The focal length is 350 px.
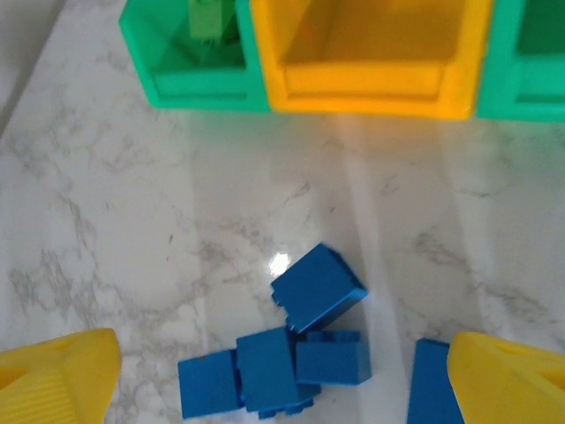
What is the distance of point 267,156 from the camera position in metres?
0.26

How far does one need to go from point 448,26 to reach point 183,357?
282mm

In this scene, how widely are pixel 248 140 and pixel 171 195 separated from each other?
0.08 m

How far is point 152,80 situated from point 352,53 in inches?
6.08

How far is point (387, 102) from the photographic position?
0.19m

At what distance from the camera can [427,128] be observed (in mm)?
211

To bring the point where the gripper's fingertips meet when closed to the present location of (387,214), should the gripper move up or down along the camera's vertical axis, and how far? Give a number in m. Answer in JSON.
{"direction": "up", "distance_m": 0.036}

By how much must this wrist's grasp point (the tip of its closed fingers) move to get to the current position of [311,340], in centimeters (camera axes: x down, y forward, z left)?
(2.9, 8.6, -1.4)

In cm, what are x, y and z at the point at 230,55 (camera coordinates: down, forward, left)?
(-13.1, 28.4, 4.2)

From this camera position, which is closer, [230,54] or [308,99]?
[308,99]

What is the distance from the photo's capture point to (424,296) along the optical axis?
0.19 meters

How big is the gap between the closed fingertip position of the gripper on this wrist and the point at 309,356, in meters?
0.09

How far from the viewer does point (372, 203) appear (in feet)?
0.70

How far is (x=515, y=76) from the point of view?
0.15m

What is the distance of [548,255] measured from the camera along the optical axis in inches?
6.60

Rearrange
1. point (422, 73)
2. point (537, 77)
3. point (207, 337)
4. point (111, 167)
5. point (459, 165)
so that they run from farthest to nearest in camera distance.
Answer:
1. point (111, 167)
2. point (207, 337)
3. point (459, 165)
4. point (422, 73)
5. point (537, 77)

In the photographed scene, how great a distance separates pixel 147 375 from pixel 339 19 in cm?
30.0

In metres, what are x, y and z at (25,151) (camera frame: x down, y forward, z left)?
(-0.078, 0.425, 0.318)

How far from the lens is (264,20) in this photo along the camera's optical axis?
19.8 centimetres

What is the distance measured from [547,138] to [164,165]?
0.899 ft

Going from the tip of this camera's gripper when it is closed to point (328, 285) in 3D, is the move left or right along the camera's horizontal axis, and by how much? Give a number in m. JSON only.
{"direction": "right", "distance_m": 0.024}

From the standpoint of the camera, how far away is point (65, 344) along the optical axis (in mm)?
80

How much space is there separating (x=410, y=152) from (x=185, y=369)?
187mm

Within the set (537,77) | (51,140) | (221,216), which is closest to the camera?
(537,77)

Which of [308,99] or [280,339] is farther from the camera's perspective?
[308,99]

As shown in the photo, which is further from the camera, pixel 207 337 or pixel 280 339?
pixel 207 337

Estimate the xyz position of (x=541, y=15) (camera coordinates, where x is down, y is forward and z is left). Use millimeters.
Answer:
(-113, 195, -147)
